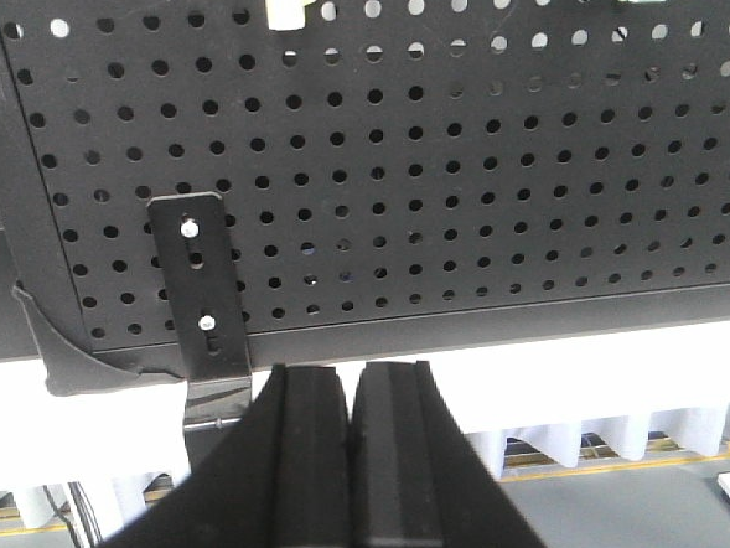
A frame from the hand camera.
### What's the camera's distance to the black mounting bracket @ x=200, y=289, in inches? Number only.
10.3

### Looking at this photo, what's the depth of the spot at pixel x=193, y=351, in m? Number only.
0.276

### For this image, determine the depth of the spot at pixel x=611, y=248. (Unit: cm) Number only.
28.3

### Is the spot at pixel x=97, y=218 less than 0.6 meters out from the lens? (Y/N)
Y.

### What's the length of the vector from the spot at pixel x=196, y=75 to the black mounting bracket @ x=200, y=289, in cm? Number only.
9.0

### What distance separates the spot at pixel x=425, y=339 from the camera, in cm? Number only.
29.6

